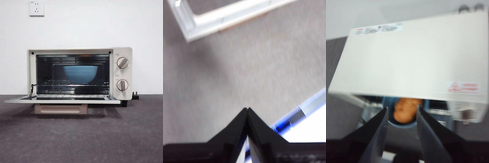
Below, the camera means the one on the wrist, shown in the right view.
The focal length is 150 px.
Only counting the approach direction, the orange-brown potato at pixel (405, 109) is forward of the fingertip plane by 0.19 m.
